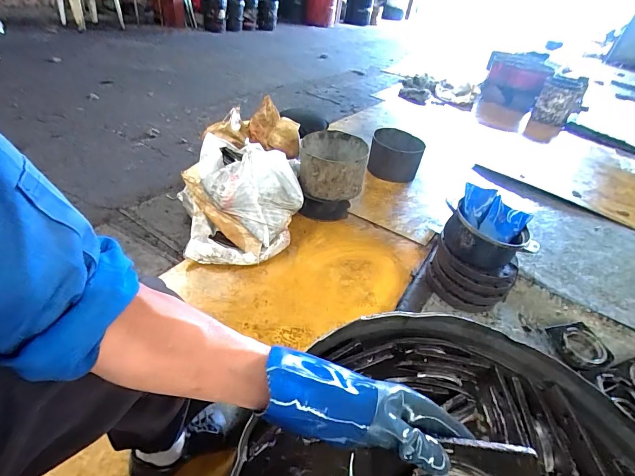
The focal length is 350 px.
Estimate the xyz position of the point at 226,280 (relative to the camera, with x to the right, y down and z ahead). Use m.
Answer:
(-0.305, 0.144, 1.174)

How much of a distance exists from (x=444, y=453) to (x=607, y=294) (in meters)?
1.405

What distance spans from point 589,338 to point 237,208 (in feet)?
3.986

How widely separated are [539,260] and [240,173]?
4.036ft

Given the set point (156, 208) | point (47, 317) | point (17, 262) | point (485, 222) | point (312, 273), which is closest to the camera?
point (17, 262)

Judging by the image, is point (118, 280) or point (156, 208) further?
point (156, 208)

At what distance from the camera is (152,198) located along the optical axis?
141.8 cm

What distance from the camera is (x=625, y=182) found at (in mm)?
2178

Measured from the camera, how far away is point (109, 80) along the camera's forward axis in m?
2.070

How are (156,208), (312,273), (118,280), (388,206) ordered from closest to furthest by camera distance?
(118,280) → (312,273) → (156,208) → (388,206)

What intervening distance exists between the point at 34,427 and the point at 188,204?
1.002m

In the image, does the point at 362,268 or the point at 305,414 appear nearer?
the point at 305,414

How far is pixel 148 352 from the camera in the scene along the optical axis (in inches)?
13.06

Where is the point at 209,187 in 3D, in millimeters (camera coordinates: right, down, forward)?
(-378, -177, 1219)

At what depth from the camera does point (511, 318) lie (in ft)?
3.765

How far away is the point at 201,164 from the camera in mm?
1244

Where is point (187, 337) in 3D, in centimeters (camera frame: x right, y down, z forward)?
(-12.8, 9.7, 34.2)

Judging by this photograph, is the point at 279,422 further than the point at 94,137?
No

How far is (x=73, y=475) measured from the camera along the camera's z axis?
27.66 inches

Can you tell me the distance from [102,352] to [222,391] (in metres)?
0.118

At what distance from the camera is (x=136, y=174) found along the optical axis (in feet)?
5.169

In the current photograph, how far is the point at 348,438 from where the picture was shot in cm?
34.6

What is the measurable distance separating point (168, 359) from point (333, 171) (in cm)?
111.9
